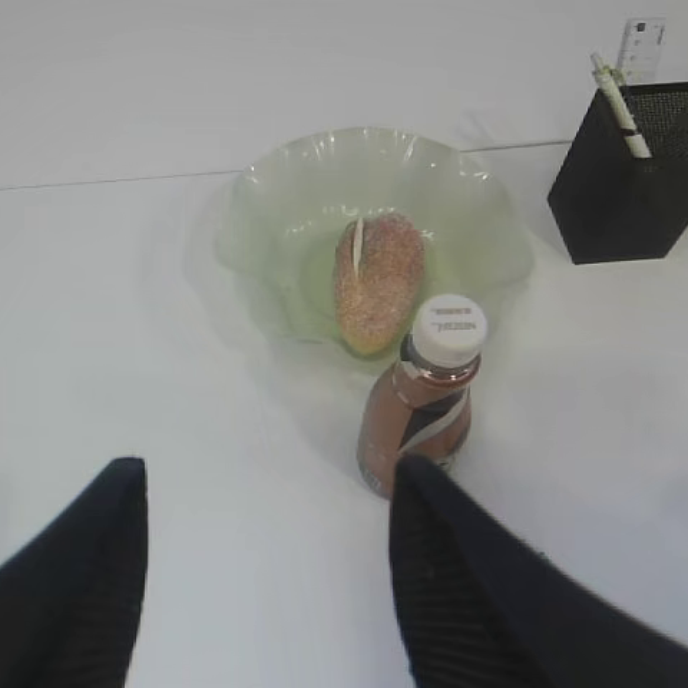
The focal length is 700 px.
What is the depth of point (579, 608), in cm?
7.5
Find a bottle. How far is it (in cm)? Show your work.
Pixel: (424, 394)
Edge pixels: (378, 379), (470, 416)
Size in pixels = sqrt((470 - 378)^2 + (416 - 379)^2) = 99 px
Actual size: about 5.0 cm
Distance from the camera = focal length * actual size / size in pixels = 700 * 5.0 / 99 = 35.4 cm
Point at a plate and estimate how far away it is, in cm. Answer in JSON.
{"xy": [469, 231], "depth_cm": 52.9}
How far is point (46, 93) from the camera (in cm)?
67.4
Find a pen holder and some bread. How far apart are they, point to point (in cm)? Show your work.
Pen holder: pixel (634, 172), depth: about 46.4 cm
Bread: pixel (376, 280), depth: about 46.5 cm
Difference across the image: about 18.1 cm
Depth difference = 46.5 - 46.4 = 0.1 cm
Total distance = sqrt(difference across the image^2 + depth difference^2) = sqrt(18.1^2 + 0.1^2) = 18.1 cm
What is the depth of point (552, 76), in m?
0.665
